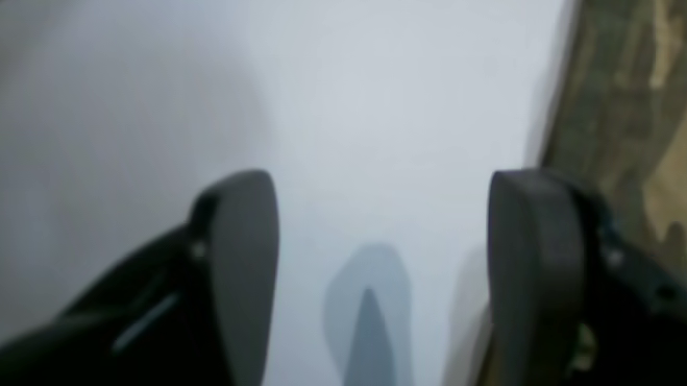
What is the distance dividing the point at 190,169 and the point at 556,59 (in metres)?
0.122

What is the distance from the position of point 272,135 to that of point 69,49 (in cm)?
8.2

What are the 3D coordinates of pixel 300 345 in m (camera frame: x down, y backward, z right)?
(0.049, -0.178, -0.013)

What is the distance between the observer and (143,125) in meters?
0.201

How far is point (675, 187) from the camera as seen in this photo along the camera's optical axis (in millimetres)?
158

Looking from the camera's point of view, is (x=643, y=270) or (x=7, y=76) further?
(x=7, y=76)

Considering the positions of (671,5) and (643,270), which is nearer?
(643,270)

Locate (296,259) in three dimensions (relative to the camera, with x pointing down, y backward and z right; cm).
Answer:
(2.1, -18.2, -1.4)

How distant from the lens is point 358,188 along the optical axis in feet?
0.590

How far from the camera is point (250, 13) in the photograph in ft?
0.645

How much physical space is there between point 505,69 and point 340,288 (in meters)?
0.085

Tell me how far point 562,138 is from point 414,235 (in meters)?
0.053

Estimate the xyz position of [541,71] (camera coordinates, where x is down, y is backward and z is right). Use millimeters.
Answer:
(-37, -171, 61)

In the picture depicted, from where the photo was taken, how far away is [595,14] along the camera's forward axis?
0.168 metres

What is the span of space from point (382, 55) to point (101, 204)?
4.21 inches

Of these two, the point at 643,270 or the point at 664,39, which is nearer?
the point at 643,270

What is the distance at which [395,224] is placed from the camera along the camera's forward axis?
17.6cm

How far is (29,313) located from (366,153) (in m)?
0.129

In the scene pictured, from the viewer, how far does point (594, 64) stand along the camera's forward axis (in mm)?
167

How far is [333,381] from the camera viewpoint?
0.573 ft

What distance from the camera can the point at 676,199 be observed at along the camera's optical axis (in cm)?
15.8
